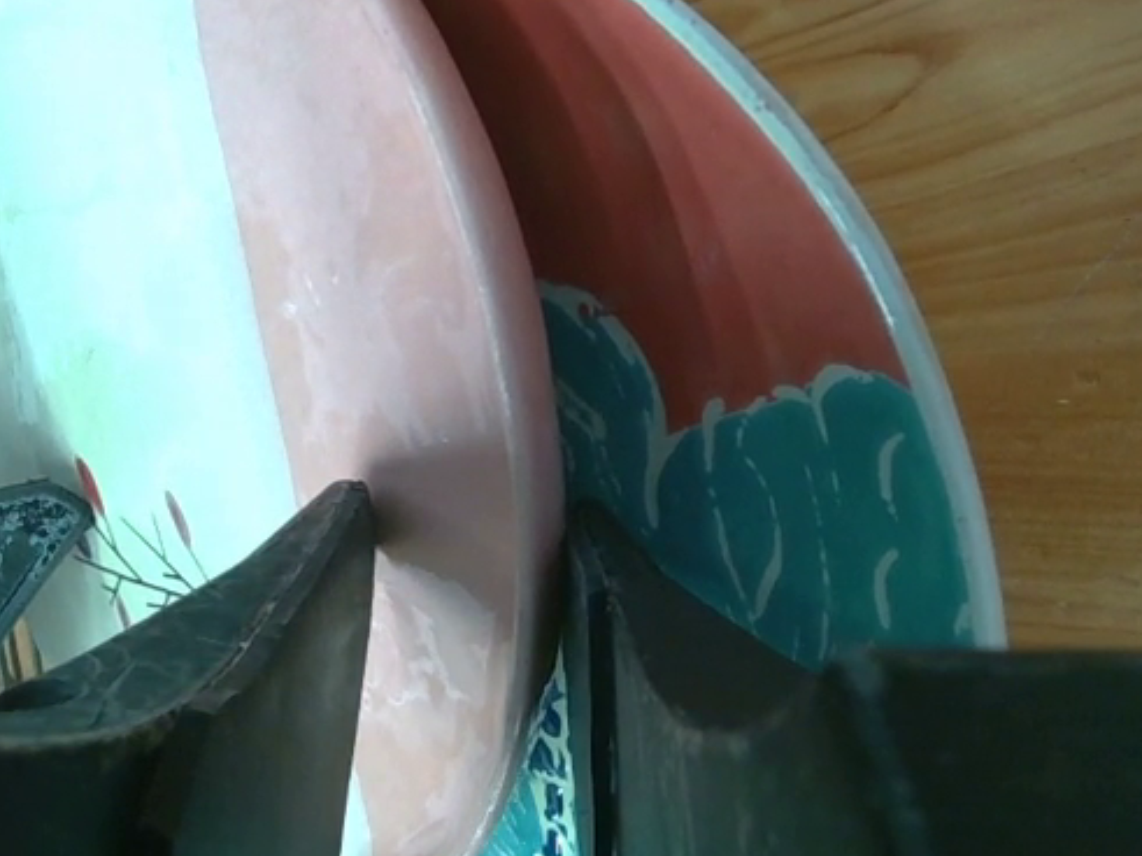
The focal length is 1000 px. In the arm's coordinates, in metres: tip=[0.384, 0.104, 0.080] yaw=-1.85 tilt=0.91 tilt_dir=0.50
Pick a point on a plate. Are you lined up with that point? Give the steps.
Plate: pixel (238, 324)
Going straight down, the gripper lands at: (466, 507)
Error right in the image ≈ -0.052 m
Error up in the image ≈ 0.022 m
Image right, in the arm's axes = (cos(yaw), sin(yaw)) = (cos(-1.85), sin(-1.85)) = (-0.276, -0.961)
Image up, in the arm's axes = (-sin(yaw), cos(yaw)) = (0.961, -0.276)
Move = error right · image right + error up · image up = -0.052 · (-0.276, -0.961) + 0.022 · (0.961, -0.276) = (0.035, 0.044) m
Target = tip + move = (0.384, 0.104) + (0.035, 0.044) = (0.419, 0.148) m
Distance to move = √(0.035² + 0.044²) = 0.056 m
Lined up (within 0.02 m)? 0.056 ≥ 0.02, so no
